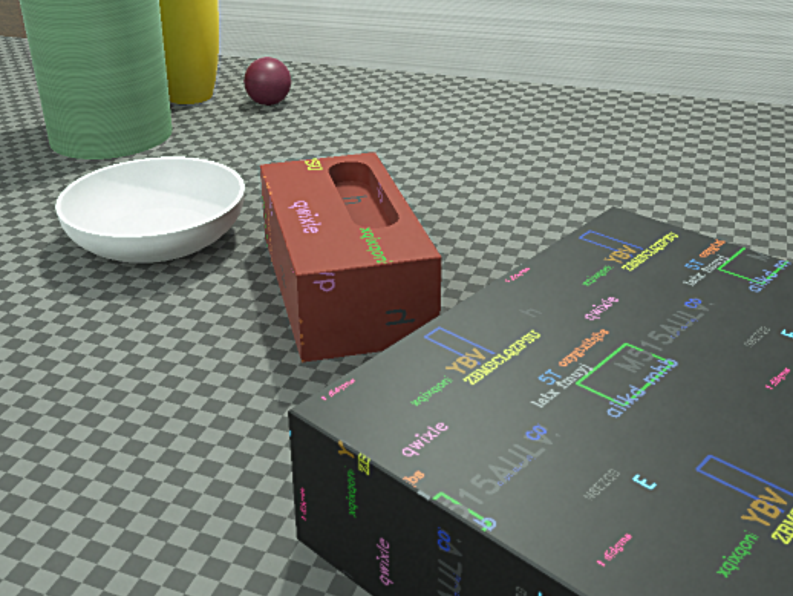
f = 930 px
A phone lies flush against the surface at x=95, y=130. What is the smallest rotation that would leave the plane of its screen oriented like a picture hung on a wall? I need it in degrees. 1
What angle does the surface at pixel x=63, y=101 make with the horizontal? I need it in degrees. 89
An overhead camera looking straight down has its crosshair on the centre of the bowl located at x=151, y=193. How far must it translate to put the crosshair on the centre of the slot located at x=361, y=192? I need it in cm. 13.6
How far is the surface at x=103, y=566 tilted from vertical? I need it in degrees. 90
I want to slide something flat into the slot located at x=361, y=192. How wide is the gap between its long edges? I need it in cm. 2.5
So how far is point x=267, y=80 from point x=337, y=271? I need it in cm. 35.9
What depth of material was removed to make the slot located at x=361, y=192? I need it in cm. 1.3
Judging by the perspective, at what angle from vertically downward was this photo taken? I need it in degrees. 59
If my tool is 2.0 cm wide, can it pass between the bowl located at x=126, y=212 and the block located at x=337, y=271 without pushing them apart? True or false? false
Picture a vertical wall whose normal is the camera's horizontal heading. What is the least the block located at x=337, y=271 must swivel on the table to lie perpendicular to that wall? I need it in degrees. 15
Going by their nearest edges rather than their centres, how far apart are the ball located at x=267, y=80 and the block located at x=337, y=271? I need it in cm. 22.2
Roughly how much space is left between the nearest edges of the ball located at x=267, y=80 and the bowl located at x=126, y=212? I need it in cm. 16.9
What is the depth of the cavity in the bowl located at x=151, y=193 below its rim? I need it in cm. 2.7
